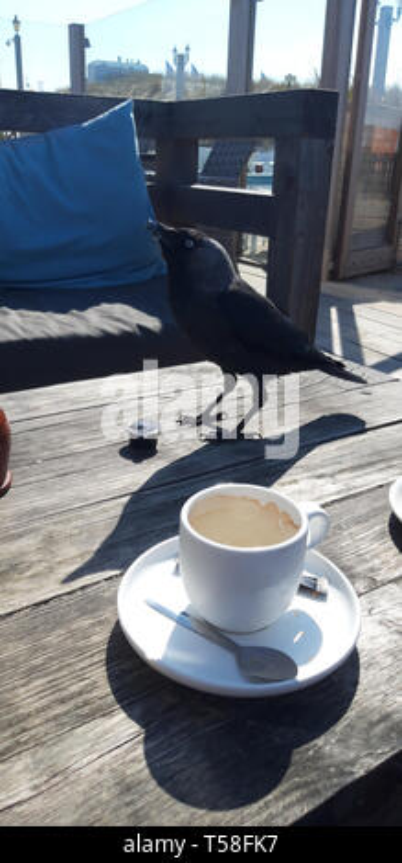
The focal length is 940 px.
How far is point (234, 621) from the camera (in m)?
0.577
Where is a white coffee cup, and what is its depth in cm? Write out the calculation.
Pixel: (246, 568)
Edge pixels: (195, 610), (316, 504)
Apparent size = √((316 - 195)² + (610 - 504)²) = 161 px
True size ≈ 9.7 cm
Distance = focal length × true size / apparent size = 940 × 9.7 / 161 = 56.6 cm
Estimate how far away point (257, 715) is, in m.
0.547
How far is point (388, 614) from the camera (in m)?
0.644
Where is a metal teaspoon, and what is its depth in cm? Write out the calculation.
Pixel: (243, 652)
Edge pixels: (147, 601), (294, 676)
Apparent size = √((294 - 147)² + (676 - 601)²) = 165 px
True size ≈ 9.8 cm
Distance = focal length × true size / apparent size = 940 × 9.8 / 165 = 55.8 cm
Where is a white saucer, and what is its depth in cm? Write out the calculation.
Pixel: (215, 663)
Edge pixels: (120, 617), (355, 639)
Apparent size = √((355 - 120)² + (639 - 617)²) = 236 px
True size ≈ 14.8 cm
Distance = focal length × true size / apparent size = 940 × 14.8 / 236 = 58.9 cm
